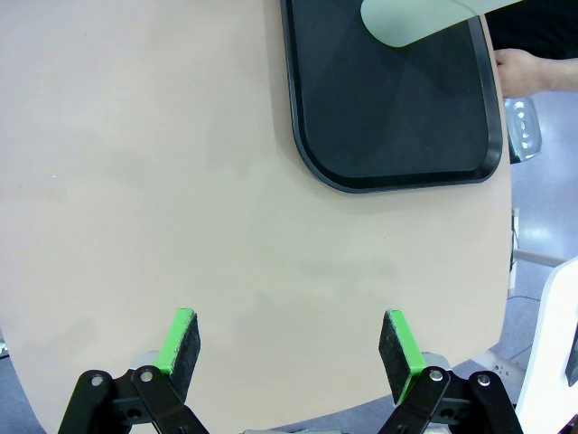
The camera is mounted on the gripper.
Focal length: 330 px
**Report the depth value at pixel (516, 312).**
62.7in

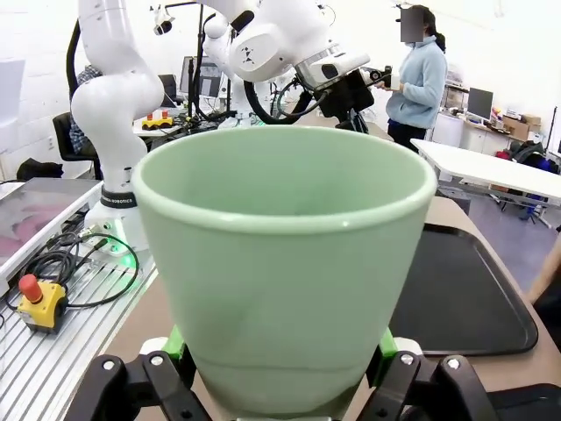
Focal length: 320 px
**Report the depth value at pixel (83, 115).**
19.1in

